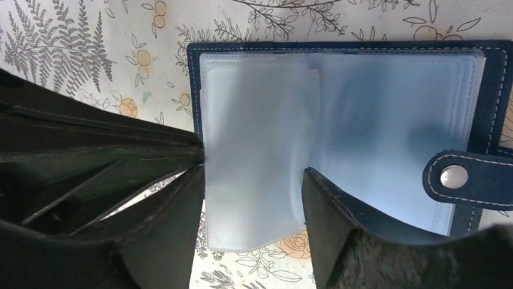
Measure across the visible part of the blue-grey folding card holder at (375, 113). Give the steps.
Physical size ≈ 12.6 cm
Edges: (204, 147), (501, 129)
Apparent size = sqrt((501 - 204)^2 + (147 - 129)^2) = 298 px
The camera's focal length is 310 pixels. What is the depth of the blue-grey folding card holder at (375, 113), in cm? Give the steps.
Depth = focal length * physical size / apparent size = 310 * 12.6 / 298 = 13.1 cm
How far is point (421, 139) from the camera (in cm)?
13.4
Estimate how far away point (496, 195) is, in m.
0.116
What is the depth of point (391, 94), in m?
0.133
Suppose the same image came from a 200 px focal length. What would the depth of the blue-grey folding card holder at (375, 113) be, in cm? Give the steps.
Depth = focal length * physical size / apparent size = 200 * 12.6 / 298 = 8.5 cm
